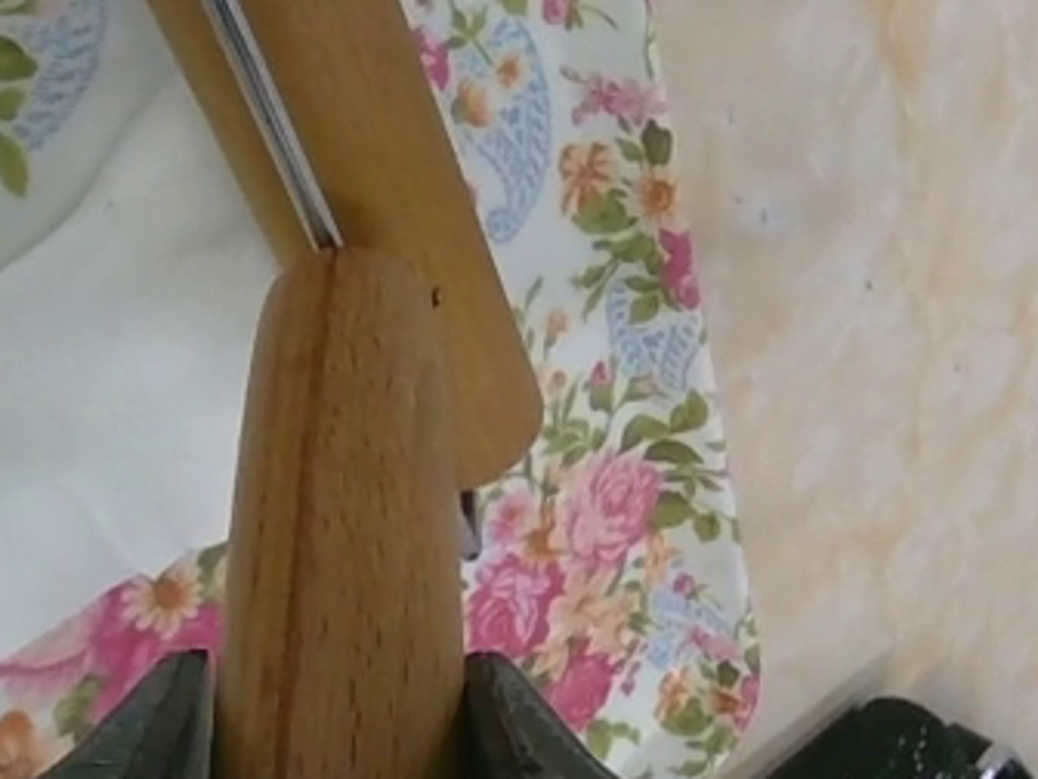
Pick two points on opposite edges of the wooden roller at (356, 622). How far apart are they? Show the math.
Physical size ≈ 2.3 cm
Endpoints: (227, 622), (458, 622)
Apparent size = 458 - 227 = 231 px
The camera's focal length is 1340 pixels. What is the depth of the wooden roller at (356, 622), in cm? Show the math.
Depth = focal length × physical size / apparent size = 1340 × 2.3 / 231 = 13.3 cm
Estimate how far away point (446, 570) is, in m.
0.140
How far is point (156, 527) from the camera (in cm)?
23.4
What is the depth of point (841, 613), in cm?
40.7
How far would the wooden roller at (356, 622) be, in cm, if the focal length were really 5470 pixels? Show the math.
Depth = focal length × physical size / apparent size = 5470 × 2.3 / 231 = 54.5 cm
